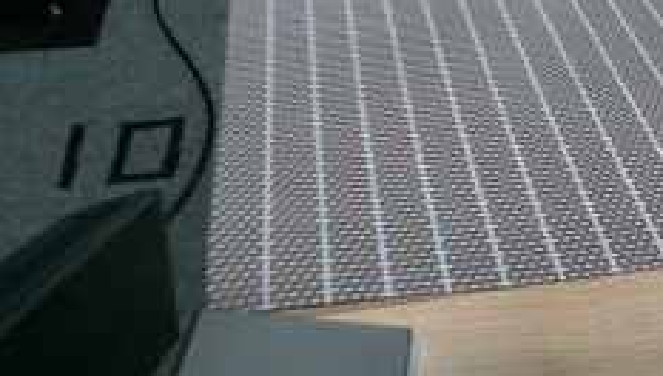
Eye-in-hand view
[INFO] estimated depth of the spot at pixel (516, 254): 14 cm.
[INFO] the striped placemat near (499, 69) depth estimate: 18 cm.
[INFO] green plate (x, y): Green plate not visible.
